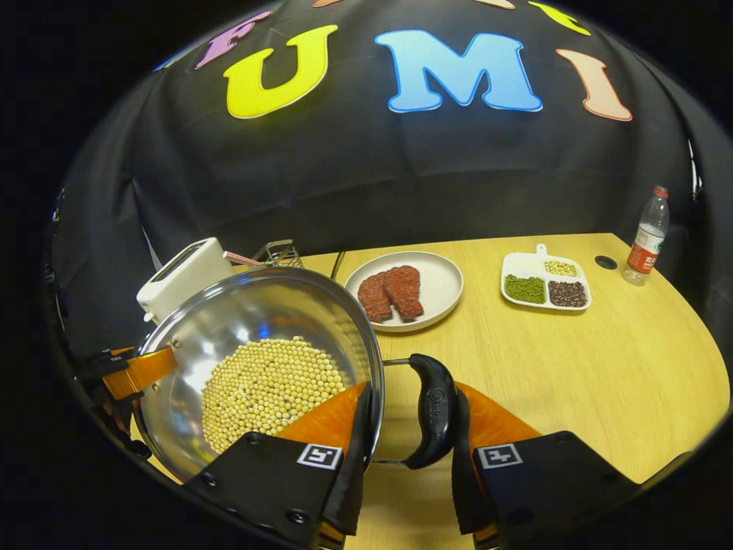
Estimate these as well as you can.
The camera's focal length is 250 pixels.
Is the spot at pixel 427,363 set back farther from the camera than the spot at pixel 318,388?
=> no
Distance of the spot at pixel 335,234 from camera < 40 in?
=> yes
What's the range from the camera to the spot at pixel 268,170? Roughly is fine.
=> 21 in
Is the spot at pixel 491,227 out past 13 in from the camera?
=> yes
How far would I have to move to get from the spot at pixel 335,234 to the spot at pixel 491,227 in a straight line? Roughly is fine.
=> 16 in
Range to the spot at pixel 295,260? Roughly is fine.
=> 20 in
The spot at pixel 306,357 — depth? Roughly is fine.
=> 9 in
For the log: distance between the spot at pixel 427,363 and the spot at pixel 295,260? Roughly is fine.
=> 17 in
